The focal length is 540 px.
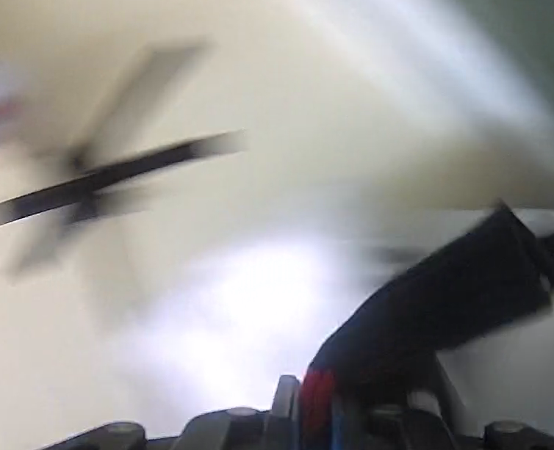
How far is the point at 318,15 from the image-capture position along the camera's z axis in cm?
46.9

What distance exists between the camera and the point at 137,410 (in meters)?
0.472

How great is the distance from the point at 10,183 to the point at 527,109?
1.423 feet

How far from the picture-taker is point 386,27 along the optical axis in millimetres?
420

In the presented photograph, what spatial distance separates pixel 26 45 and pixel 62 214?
15.8cm

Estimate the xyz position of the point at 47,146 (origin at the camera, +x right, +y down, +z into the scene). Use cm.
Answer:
(-20.0, -7.1, 44.4)

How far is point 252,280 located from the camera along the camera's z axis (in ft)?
1.175

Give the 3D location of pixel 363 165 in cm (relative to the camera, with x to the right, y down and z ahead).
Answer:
(7.7, -5.4, 48.5)

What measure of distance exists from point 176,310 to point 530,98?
306 mm

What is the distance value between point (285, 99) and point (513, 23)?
21.5 centimetres

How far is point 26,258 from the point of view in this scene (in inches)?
17.60

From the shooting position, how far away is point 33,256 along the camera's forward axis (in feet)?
1.469

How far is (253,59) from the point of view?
469mm

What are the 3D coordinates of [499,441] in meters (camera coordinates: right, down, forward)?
(0.036, 0.035, 0.078)

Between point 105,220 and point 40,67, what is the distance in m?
0.151

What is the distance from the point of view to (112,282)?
0.461 metres

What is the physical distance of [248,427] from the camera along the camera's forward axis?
9.6 centimetres
